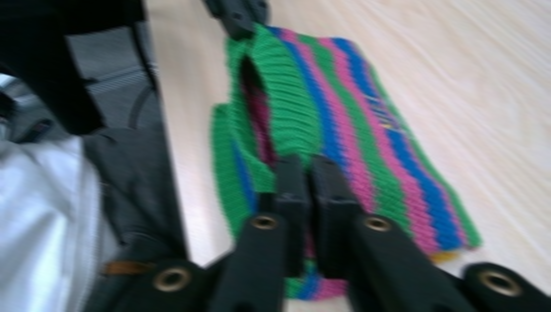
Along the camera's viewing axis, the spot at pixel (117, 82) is 121.2 centimetres out.
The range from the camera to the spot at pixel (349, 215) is 7.4 centimetres.
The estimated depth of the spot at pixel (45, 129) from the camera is 114.4 centimetres.
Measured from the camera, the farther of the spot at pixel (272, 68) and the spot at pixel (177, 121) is the spot at pixel (177, 121).
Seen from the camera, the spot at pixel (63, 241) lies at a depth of 23.1 centimetres.
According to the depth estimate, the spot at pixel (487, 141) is 19.2 centimetres from the camera.
